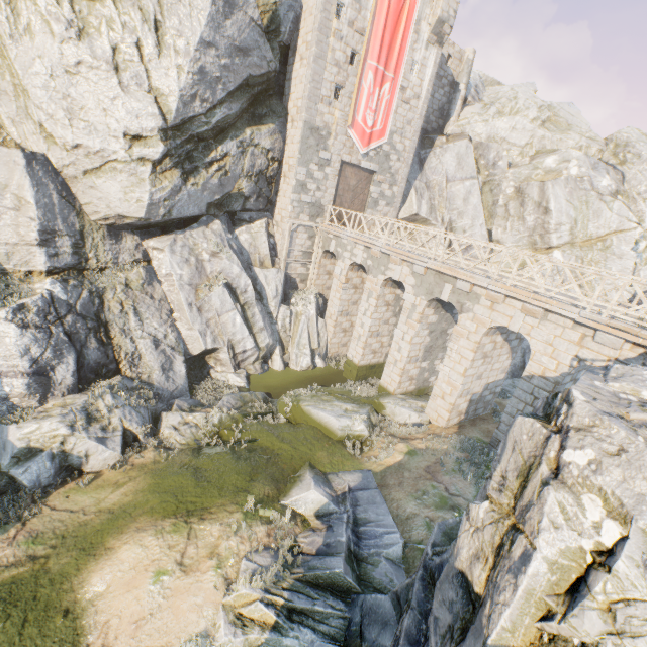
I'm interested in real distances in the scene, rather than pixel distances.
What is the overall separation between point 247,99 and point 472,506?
20.3 m

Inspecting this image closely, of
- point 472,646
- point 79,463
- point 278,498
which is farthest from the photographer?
point 79,463

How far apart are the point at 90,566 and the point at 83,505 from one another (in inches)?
86.8

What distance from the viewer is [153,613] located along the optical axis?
7238 mm

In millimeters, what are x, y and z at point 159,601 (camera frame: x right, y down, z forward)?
(-3771, 6370, 7426)

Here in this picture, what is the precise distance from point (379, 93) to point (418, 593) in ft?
76.4

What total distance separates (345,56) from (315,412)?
62.3 feet

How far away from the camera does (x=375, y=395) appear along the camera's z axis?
55.7ft

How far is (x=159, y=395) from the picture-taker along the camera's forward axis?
580 inches

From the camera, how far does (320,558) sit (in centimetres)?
824

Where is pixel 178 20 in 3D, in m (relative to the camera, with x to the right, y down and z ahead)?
(-6.11, -12.76, 13.63)

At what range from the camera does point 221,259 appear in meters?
17.4

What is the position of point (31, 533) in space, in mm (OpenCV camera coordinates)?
(-8051, 5790, 8930)

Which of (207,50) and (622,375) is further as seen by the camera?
(207,50)

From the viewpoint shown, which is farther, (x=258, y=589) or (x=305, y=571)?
(x=305, y=571)

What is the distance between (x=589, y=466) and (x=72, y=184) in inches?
763

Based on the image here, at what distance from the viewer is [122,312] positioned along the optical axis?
14758mm

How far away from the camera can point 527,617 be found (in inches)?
113

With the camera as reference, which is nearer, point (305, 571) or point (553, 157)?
point (305, 571)

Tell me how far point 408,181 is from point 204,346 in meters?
19.6

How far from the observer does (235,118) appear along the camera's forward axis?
17.0 m

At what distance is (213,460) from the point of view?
11211 mm

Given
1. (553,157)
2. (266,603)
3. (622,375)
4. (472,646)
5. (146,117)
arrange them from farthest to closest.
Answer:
(553,157) → (146,117) → (266,603) → (622,375) → (472,646)
